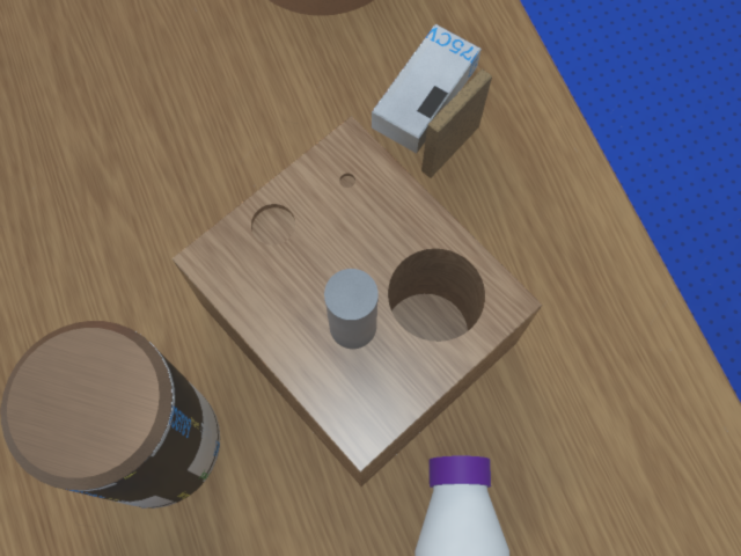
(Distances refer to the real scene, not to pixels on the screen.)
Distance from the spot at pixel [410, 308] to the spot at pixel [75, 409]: 0.195 metres
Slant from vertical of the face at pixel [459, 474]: 83 deg
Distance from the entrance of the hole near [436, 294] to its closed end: 0.071 metres
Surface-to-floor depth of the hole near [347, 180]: 0.003 metres
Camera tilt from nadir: 19 deg
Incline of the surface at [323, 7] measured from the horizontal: 90 deg
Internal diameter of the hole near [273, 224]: 0.021 metres
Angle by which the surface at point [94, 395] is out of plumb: 90 deg
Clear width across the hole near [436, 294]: 0.045 metres
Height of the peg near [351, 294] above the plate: 0.048 metres
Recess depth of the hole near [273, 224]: 0.005 metres
